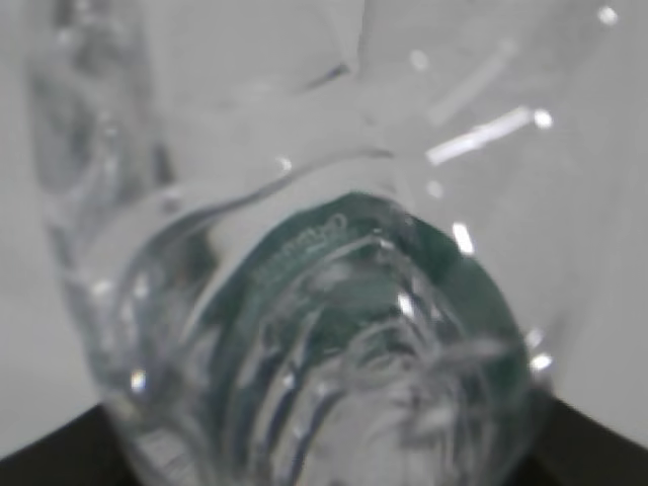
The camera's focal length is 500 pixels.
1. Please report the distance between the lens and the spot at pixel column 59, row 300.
29.6 cm
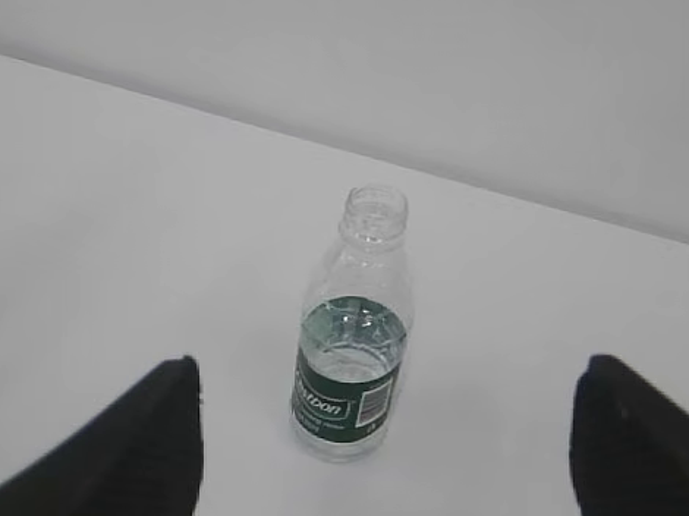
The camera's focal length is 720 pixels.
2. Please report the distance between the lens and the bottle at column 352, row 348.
36.3 cm
